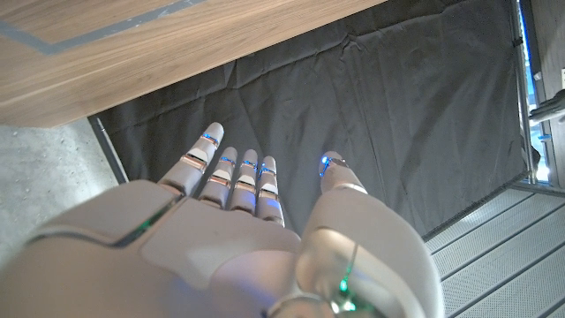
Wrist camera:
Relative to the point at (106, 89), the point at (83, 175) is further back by 110mm.
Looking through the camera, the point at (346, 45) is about 638mm away.
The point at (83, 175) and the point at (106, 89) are 262mm apart.
